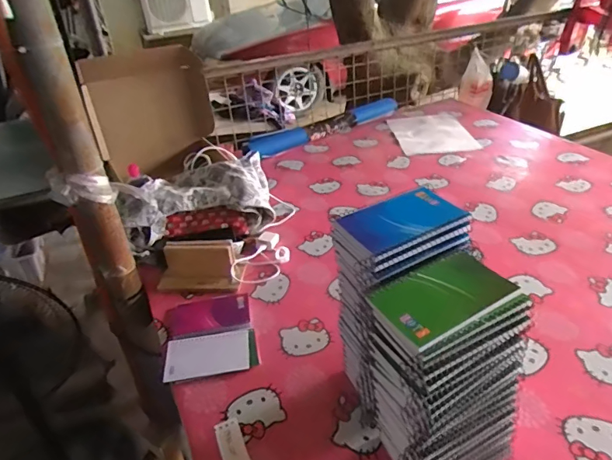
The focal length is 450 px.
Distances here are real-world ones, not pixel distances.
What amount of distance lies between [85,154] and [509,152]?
105.4 centimetres

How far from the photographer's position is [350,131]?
146.3cm

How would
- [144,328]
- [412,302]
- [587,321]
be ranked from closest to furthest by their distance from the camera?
[412,302], [587,321], [144,328]

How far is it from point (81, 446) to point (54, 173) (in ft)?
3.724

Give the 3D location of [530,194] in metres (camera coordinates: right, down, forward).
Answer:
(0.530, -0.084, 1.064)

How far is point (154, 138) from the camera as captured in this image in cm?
122.9

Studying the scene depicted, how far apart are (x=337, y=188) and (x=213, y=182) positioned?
1.057ft

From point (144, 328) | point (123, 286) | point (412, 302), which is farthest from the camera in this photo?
point (144, 328)

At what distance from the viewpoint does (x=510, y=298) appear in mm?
425

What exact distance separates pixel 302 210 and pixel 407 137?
484 mm

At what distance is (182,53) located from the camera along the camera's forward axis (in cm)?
108.5

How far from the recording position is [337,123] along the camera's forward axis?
1444 millimetres

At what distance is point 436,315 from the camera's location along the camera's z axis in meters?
0.455

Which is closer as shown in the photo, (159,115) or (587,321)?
(587,321)

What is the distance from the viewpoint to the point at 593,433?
0.569 meters

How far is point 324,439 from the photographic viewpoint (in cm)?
59.1

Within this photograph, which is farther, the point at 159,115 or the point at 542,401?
the point at 159,115

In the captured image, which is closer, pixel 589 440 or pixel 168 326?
pixel 589 440

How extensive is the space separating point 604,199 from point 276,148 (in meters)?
0.859

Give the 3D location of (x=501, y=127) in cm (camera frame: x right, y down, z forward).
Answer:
(59.7, -31.2, 137.2)

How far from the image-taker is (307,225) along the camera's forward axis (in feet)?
3.316

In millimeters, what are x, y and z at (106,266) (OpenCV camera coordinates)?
(-350, 65, 787)

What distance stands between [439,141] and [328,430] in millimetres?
969
